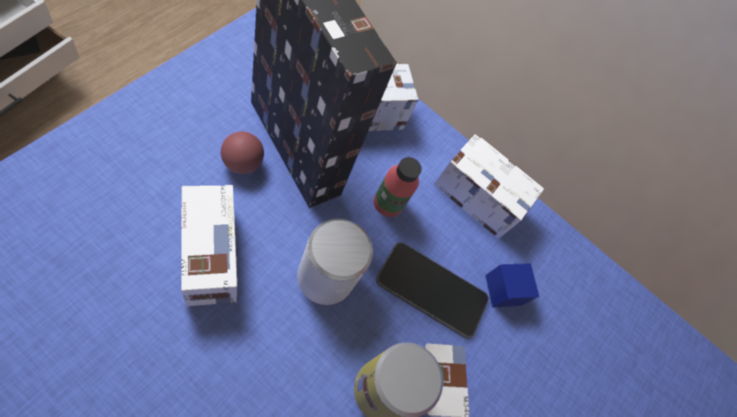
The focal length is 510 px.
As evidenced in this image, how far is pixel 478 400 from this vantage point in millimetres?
642

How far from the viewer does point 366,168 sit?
0.750 m

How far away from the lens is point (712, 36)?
0.758 metres

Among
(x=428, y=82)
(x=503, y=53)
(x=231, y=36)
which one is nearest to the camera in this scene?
(x=231, y=36)

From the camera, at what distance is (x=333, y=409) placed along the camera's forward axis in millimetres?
597

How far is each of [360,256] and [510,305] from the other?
10.15 inches

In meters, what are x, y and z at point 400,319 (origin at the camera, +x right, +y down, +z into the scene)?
(0.041, 0.144, 0.663)

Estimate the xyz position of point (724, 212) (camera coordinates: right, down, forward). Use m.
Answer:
(0.645, 0.007, 0.925)

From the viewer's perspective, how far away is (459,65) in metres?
1.102

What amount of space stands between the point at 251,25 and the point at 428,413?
630mm

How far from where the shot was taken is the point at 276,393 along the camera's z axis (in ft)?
1.933

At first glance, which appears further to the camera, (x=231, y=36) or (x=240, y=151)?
(x=231, y=36)

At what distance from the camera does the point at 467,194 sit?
0.728m

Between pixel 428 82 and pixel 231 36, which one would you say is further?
pixel 428 82

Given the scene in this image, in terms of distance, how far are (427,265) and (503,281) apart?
103mm

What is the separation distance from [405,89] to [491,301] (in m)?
0.323

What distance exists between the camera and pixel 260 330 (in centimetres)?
61.5

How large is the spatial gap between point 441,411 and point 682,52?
658mm

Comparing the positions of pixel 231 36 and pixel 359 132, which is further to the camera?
pixel 231 36

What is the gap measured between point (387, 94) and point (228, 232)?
0.297 metres

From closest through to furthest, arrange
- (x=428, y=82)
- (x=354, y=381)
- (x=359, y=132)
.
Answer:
(x=359, y=132) → (x=354, y=381) → (x=428, y=82)

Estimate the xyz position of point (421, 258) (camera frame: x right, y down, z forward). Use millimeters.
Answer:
(72, 68, 699)

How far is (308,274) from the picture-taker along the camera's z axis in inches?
23.01
